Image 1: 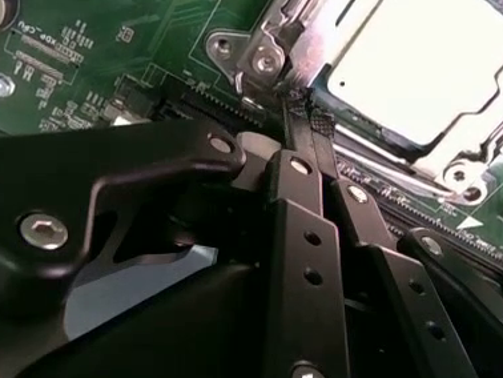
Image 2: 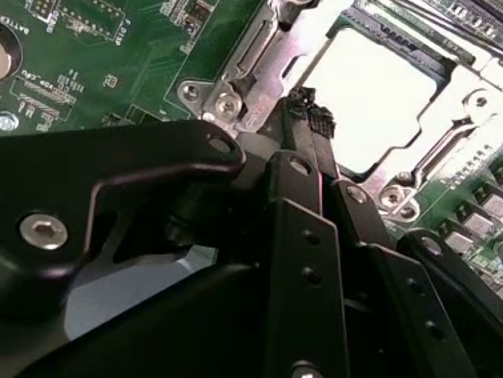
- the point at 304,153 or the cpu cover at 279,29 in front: the point at 304,153
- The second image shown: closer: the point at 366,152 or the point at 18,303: the point at 18,303
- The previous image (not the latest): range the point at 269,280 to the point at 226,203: 34 millimeters
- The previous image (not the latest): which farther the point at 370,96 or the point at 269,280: the point at 370,96
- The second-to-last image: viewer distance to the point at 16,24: 150 millimeters
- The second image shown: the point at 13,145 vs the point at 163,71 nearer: the point at 13,145
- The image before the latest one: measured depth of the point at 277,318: 72 millimeters
